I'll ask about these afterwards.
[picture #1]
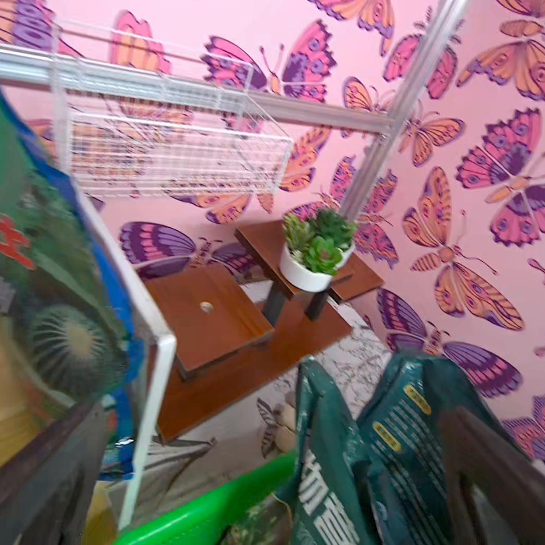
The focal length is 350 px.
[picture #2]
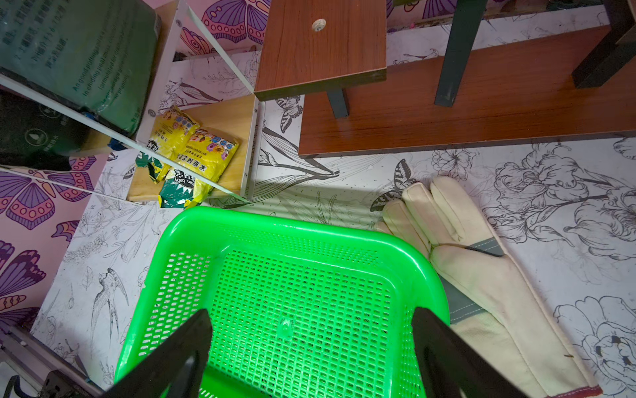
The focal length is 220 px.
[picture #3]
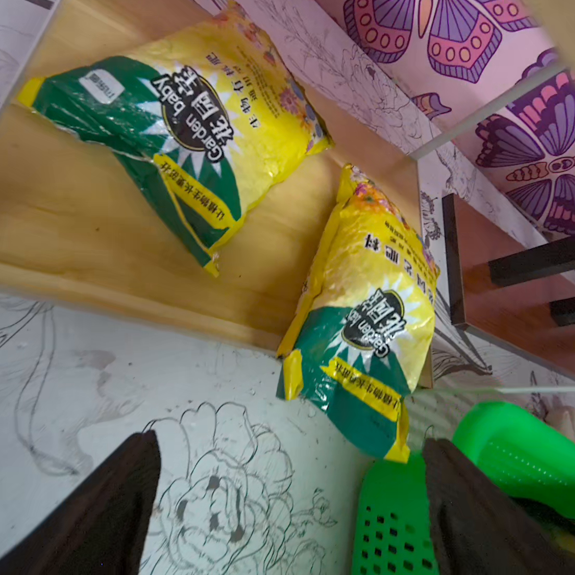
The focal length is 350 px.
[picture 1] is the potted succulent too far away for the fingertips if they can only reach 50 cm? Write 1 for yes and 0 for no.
0
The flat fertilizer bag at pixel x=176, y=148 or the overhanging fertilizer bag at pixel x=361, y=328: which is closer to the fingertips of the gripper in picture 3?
the overhanging fertilizer bag
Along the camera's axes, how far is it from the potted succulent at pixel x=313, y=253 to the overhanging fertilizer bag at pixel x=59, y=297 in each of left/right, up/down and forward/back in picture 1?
left 17.5 cm, down 0.3 cm and back 26.8 cm
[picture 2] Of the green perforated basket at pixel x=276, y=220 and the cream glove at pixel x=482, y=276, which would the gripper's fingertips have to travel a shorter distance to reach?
the green perforated basket
